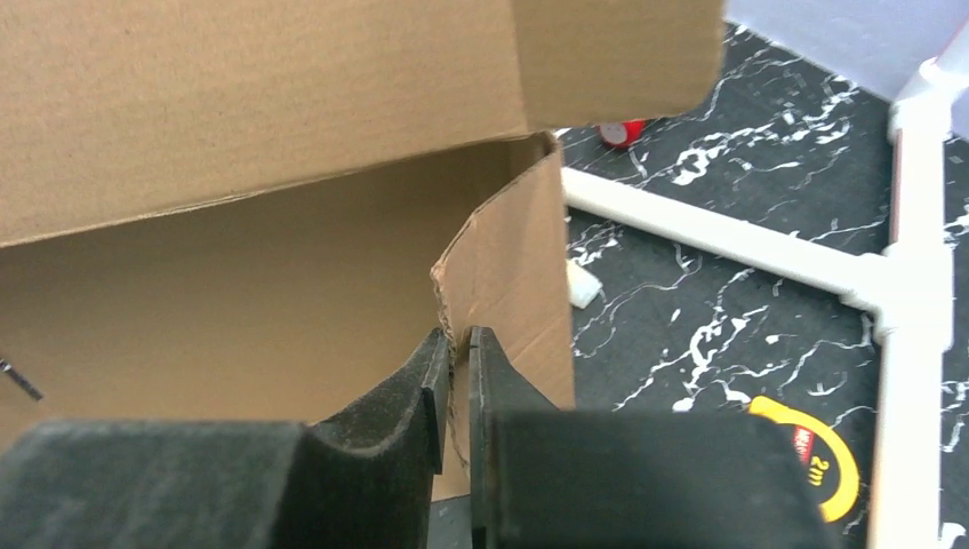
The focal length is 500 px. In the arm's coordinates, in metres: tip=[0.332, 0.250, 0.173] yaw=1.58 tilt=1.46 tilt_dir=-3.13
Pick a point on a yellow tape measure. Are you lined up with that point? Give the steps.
Yellow tape measure: pixel (817, 452)
Where the gripper would land if lowered vertically: (459, 338)
Error right in the picture ~ 0.172 m
Error up in the picture ~ -0.005 m
Picture right, in the arm's axes = (cos(yaw), sin(yaw)) = (cos(1.58), sin(1.58)) = (-0.009, 1.000)
Picture up, in the arm's axes = (-sin(yaw), cos(yaw)) = (-1.000, -0.009)
Move = error right * picture right + error up * picture up = 0.172 * (-0.009, 1.000) + (-0.005) * (-1.000, -0.009) = (0.003, 0.172) m
New position = tip + move = (0.332, 0.250) + (0.003, 0.172) = (0.335, 0.422) m
Distance to move = sqrt(0.003**2 + 0.172**2) = 0.172 m
Lined up (within 0.02 m)? 0.172 >= 0.02, so no
